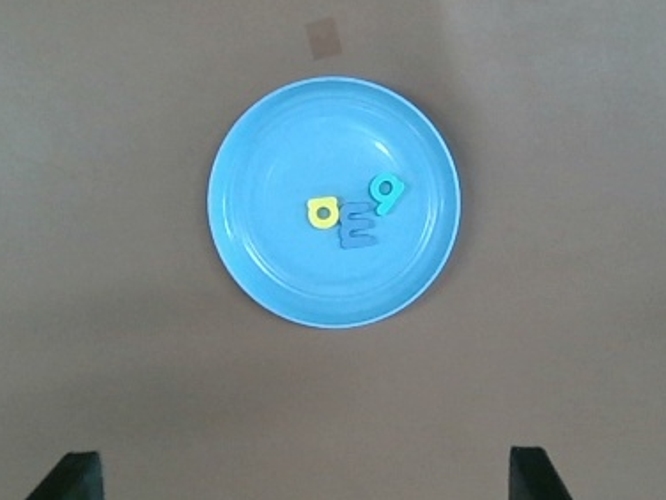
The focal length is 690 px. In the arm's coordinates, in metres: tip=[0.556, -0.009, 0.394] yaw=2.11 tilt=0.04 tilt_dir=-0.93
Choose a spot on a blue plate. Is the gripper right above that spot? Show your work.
Blue plate: pixel (317, 137)
Going straight down, the gripper lands at: (358, 234)
Gap right in the picture: about -0.031 m
Gap up in the picture: about 0.079 m
Picture right, in the arm's axes = (cos(yaw), sin(yaw)) = (cos(2.11), sin(2.11)) = (-0.513, 0.858)
Picture up, in the arm's axes = (-sin(yaw), cos(yaw)) = (-0.858, -0.513)
Move = gap right * picture right + gap up * picture up = -0.031 * (-0.513, 0.858) + 0.079 * (-0.858, -0.513) = (-0.052, -0.067) m
New position = tip + move = (0.556, -0.009) + (-0.052, -0.067) = (0.504, -0.076) m
Length of the move = sqrt((-0.052)^2 + (-0.067)^2) = 0.085 m
Lined up (within 0.02 m)? 0.085 >= 0.02, so no
